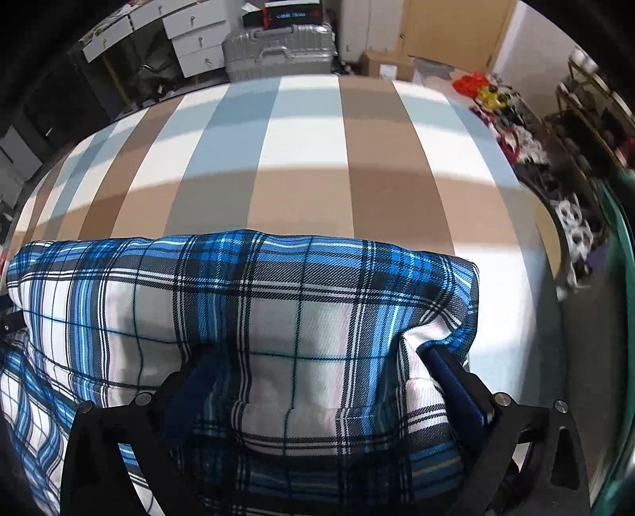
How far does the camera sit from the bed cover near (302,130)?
17 centimeters or so.
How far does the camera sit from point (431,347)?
9 centimeters or so.
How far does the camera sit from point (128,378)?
9 centimeters or so.
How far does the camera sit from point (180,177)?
16 centimeters or so.
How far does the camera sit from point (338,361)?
10 centimeters or so.
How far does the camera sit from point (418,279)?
10 centimeters or so.
